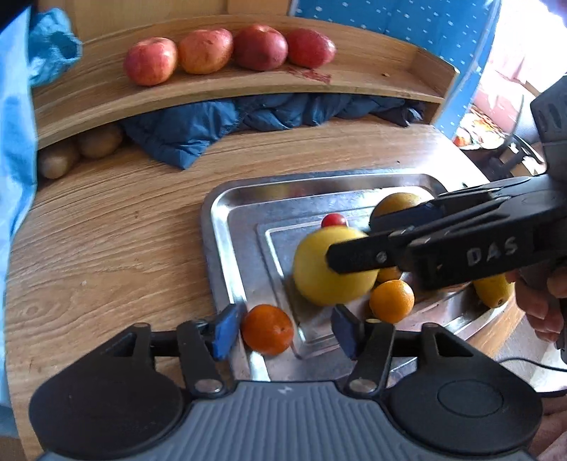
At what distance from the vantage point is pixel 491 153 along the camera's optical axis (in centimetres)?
128.0

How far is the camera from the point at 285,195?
0.821ft

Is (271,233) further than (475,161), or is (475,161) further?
(475,161)

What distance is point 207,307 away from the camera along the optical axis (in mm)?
184

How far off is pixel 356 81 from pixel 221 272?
1.047 feet

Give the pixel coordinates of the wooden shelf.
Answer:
[372,82]

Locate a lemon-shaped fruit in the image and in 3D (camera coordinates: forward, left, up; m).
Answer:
(494,289), at (0.191, -0.201, -0.042)

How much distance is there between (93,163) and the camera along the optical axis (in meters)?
0.242

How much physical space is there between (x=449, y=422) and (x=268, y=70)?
36.1cm

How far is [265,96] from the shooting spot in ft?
0.903

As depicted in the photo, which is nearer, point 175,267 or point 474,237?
point 474,237

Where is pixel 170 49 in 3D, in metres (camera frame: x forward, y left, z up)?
(0.204, 0.124, 0.211)

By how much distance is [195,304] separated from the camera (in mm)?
184

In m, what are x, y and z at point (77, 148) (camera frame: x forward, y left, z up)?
(0.223, 0.246, 0.114)

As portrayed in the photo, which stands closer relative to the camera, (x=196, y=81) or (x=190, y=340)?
(x=190, y=340)

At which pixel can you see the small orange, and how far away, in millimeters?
[268,330], 154 millimeters

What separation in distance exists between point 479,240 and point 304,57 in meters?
0.328

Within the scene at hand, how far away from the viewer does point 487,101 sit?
1.618 metres

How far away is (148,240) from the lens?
20.5 cm

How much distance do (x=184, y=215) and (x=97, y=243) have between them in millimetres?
88
